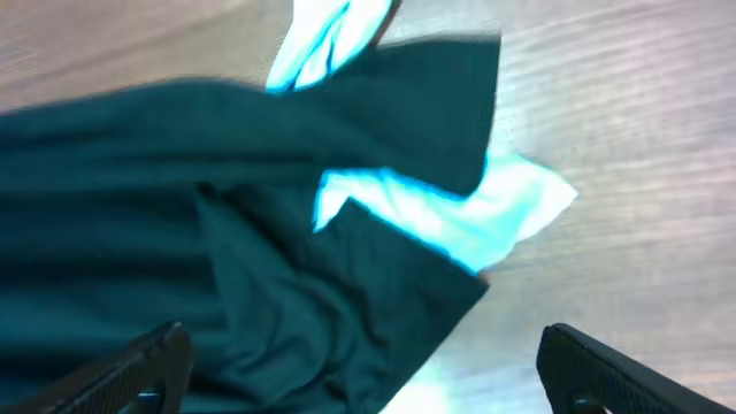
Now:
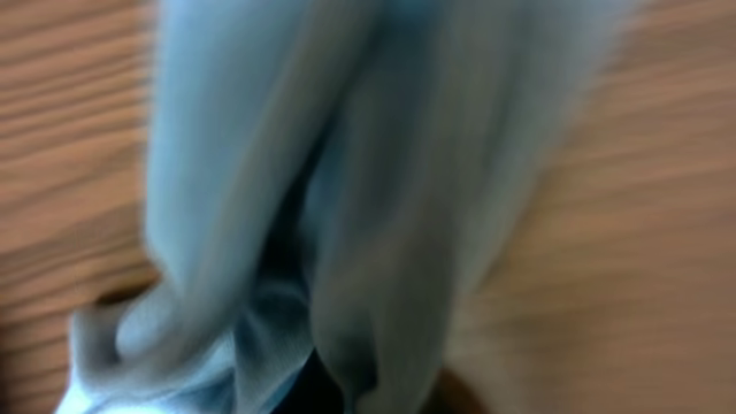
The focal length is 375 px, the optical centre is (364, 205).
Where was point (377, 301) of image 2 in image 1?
[305, 147]
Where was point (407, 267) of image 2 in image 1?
[313, 137]
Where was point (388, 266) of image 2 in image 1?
[308, 136]
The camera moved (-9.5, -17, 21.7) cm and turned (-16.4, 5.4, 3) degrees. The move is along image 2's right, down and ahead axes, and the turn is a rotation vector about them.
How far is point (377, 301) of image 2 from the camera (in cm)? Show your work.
In image 1: (305, 147)
Lens distortion: small
Corrected for the turn = (305, 147) rotated by (16.4, -5.4, -3) degrees = (254, 31)
Shift in y = 31 - 301 = -270 px
Pixels from centre = 31 - 205 = -174 px
Depth = (focal length · move down - pixels from centre · move ahead) / shift = (375 · (-17) - (-174) · 21.7) / (-270) = (-6375 - (-3775.8)) / (-270) = -2599.2 / (-270) = 9.6 cm
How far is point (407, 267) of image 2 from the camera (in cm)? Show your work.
In image 1: (313, 137)
Lens distortion: small
Corrected for the turn = (313, 137) rotated by (16.4, -5.4, -3) degrees = (262, 18)
Shift in y = 18 - 267 = -249 px
Pixels from centre = 18 - 205 = -187 px
Depth = (focal length · move down - pixels from centre · move ahead) / shift = (375 · (-17) - (-187) · 21.7) / (-249) = (-6375 - (-4057.9)) / (-249) = -2317.1 / (-249) = 9.3 cm
